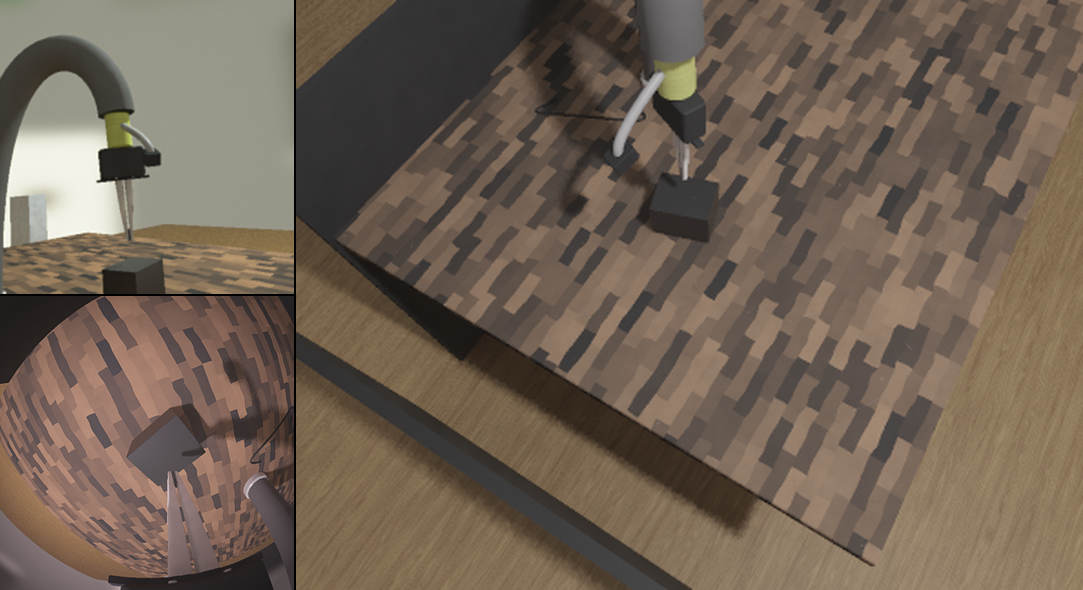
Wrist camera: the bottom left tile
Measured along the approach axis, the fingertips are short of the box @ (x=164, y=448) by 44 mm.
